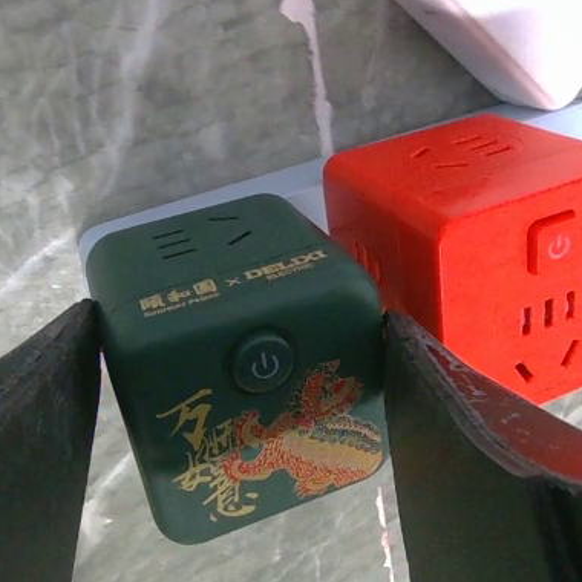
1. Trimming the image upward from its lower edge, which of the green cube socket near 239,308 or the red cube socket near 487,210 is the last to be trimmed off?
The red cube socket.
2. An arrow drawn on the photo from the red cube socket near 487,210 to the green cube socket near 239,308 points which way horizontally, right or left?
Left.
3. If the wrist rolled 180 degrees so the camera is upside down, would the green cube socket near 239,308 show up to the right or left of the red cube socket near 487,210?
Right.
